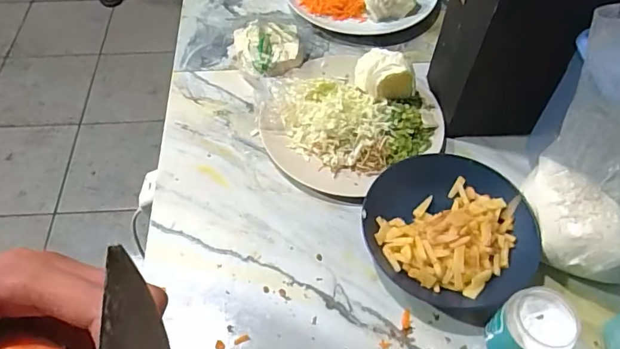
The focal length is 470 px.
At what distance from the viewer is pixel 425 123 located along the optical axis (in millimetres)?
650

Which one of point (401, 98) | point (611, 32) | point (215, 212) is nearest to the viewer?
point (611, 32)

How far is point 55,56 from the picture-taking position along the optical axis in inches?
85.81

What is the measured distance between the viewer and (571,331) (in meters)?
0.46

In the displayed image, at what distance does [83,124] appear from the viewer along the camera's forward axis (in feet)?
6.25

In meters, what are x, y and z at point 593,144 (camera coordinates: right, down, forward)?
(0.302, -0.031, 0.499)

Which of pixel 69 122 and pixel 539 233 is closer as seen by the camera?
pixel 539 233

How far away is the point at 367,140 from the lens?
627mm

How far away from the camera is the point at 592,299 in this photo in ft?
1.76

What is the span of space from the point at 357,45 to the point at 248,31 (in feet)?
0.59

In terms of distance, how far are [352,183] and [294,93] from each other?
0.15 m

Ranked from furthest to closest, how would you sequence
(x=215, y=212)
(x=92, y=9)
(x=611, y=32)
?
(x=92, y=9)
(x=215, y=212)
(x=611, y=32)

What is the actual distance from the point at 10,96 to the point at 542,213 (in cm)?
210.5

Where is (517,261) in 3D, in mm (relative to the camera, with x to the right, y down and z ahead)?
(237, 99, 536)

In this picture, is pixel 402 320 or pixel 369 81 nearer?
pixel 402 320

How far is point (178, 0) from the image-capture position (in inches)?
92.47

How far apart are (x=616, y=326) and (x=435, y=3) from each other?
548 millimetres

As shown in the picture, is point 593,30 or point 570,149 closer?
point 593,30

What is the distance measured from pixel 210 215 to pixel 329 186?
0.517ft

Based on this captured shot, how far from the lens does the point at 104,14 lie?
7.504 feet

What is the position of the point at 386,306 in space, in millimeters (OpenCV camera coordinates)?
(87, 150, 530)

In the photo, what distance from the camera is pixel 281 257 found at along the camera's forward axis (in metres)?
0.57

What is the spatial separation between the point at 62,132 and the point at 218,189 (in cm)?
156.7
